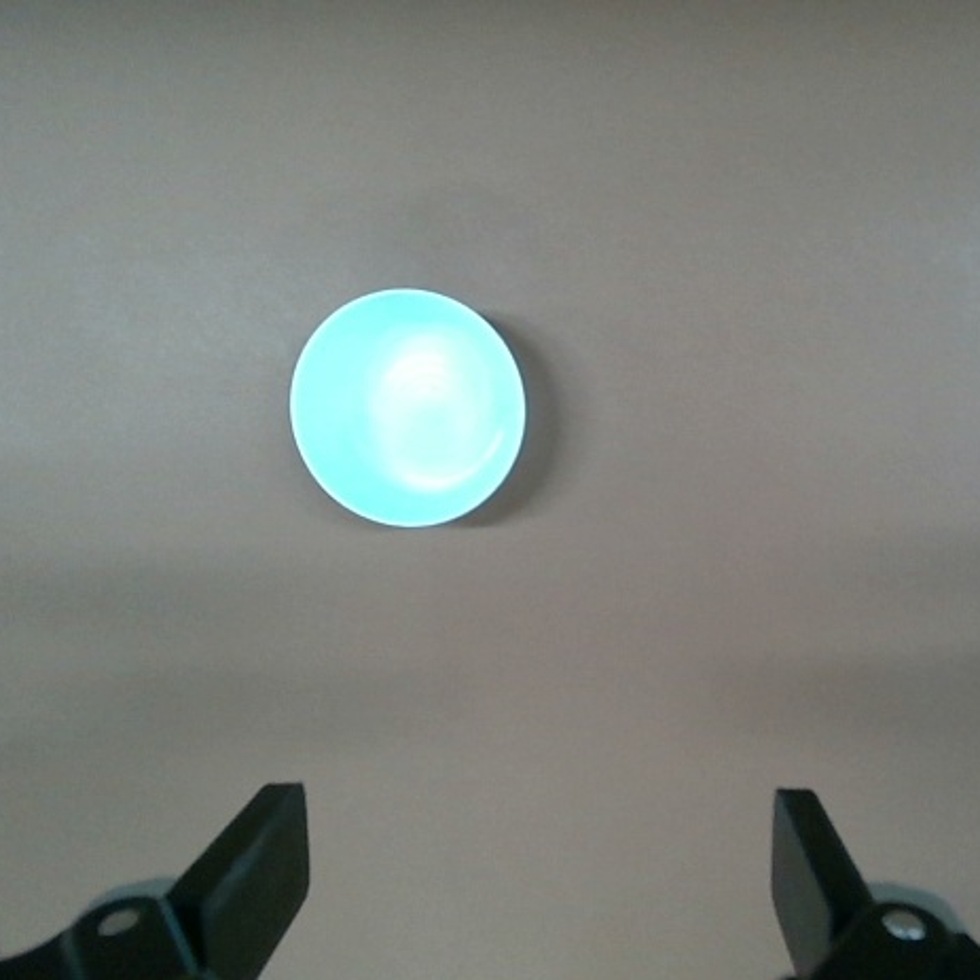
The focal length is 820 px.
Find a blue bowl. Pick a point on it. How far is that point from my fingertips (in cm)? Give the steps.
Where the fingertips would meet: at (548, 809), depth ≈ 16.4 cm
Blue bowl: at (407, 382), depth ≈ 45.0 cm
Ahead = object depth − fingertip depth = 45.0 − 16.4 = 28.6 cm
Right of the fingertips ≈ -9.6 cm
Down from the fingertips ≈ -13.1 cm
Total distance = √(ahead² + right² + down²) = √(28.6² + (-9.6)² + (-13.1)²) = 32.9 cm
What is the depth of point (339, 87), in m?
0.439
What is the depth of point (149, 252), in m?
0.456
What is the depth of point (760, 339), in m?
0.442
